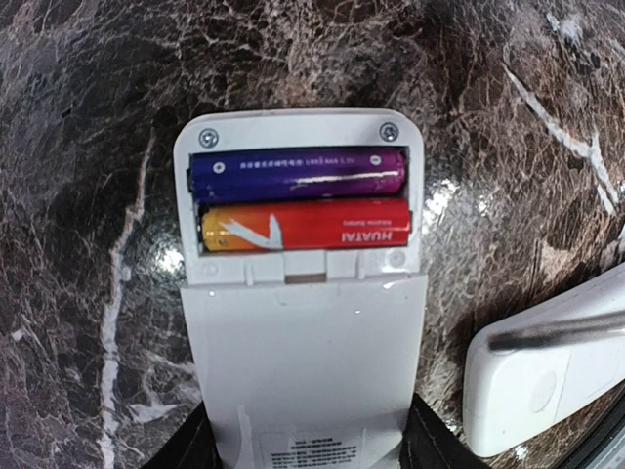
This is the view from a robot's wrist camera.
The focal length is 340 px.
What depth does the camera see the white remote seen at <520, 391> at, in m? 0.080 meters
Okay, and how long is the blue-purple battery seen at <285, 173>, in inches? 1.7 inches
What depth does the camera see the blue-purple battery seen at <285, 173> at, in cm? 6.3 centimeters
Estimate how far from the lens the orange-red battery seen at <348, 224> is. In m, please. 0.066 meters
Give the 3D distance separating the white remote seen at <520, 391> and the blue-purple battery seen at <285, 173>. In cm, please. 9.3 centimeters
